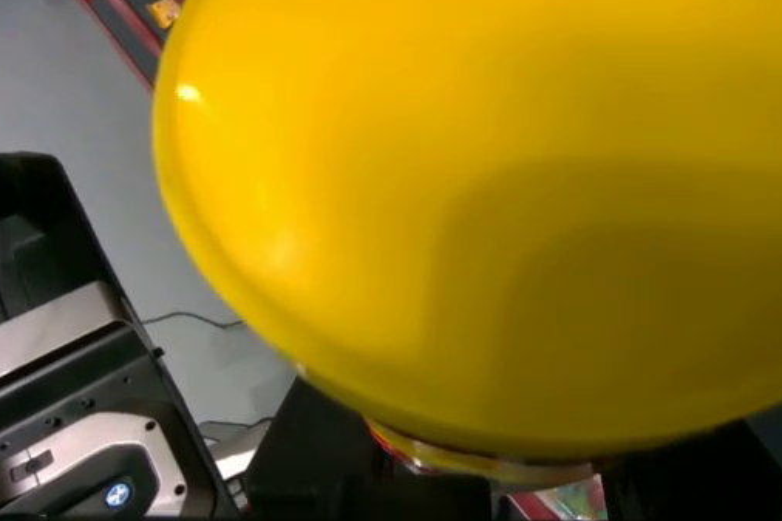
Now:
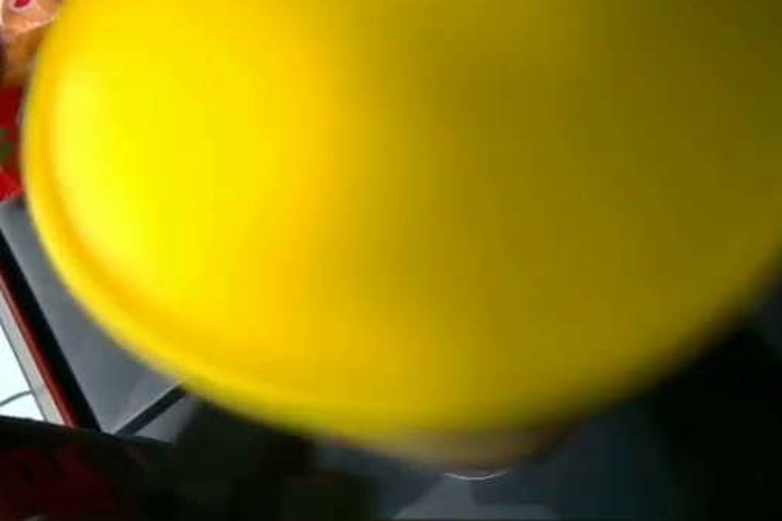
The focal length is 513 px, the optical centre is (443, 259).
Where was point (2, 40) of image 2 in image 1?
out of view
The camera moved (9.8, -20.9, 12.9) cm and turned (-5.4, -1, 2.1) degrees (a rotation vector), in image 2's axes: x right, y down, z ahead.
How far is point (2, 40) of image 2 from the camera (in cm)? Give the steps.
In image 1: out of view, so can't triangulate
Depth: about 27.0 cm
